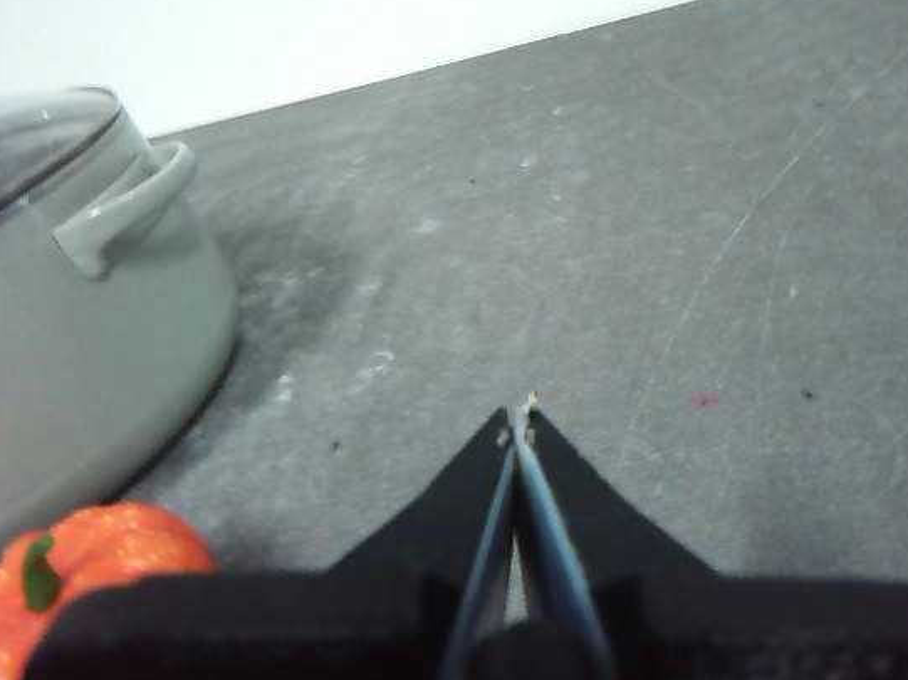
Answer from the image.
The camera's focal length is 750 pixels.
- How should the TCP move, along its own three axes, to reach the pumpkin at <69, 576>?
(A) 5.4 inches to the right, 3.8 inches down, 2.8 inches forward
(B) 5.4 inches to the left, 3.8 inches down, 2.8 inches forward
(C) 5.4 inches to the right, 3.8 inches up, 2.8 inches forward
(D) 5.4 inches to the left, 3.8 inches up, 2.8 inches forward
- B
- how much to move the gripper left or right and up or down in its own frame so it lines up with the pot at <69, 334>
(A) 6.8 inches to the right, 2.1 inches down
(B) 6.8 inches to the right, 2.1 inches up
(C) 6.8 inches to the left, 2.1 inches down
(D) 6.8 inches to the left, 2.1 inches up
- C
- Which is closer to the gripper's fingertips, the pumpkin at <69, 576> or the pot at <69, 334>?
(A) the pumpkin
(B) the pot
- A
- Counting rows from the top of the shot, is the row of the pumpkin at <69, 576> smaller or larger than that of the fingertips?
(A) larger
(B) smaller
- A
